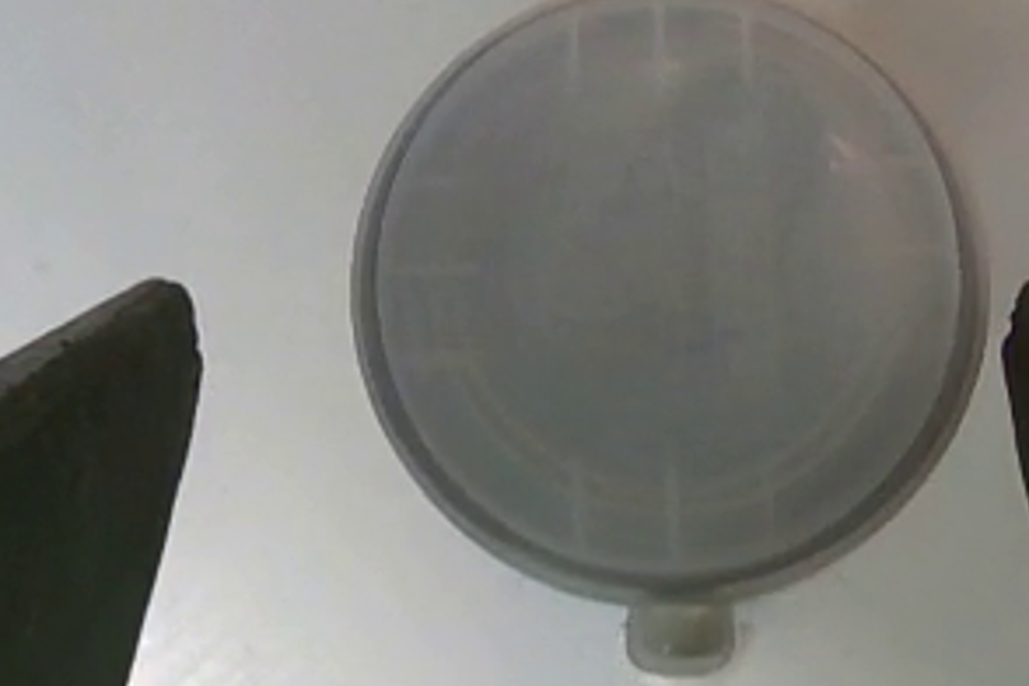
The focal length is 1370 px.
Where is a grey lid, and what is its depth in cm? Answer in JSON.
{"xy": [670, 299], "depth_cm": 13.8}
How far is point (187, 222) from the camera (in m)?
0.294
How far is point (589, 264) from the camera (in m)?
0.140
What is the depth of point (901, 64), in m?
0.294
